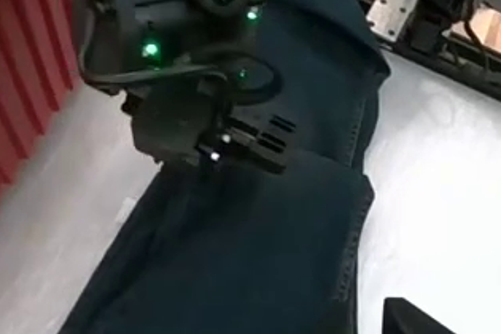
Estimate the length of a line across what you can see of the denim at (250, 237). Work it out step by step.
True span: about 23.5 cm
Edges: (155, 178), (352, 301)
Span in the image = sqrt((352 - 155)^2 + (301 - 178)^2) = 232 px
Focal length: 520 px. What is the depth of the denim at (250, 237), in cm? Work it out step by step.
Depth = focal length * true span / span in the image = 520 * 23.5 / 232 = 52.7 cm
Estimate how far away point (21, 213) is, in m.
0.50
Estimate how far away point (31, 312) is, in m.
0.46
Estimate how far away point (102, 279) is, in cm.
47.3
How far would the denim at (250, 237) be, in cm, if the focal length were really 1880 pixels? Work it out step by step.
Depth = focal length * true span / span in the image = 1880 * 23.5 / 232 = 190.4 cm
